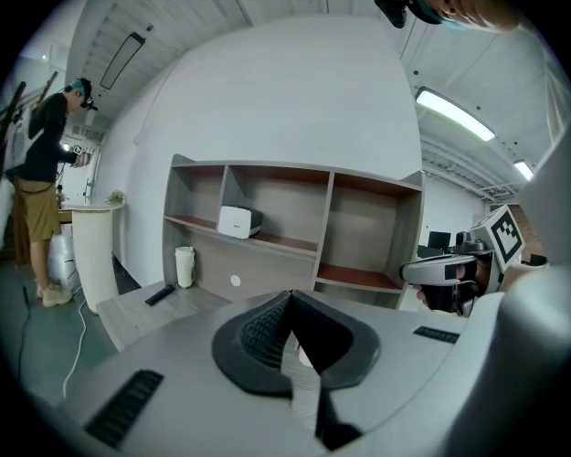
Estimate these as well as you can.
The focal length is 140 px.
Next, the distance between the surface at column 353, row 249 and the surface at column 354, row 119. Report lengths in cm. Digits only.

50.7

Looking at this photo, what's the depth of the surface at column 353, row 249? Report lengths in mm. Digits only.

441

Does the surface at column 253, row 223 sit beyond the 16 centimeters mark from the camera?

Yep.

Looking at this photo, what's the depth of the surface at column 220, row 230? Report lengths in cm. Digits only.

34.5

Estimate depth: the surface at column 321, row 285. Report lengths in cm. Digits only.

47.0

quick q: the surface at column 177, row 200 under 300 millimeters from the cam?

Nope.

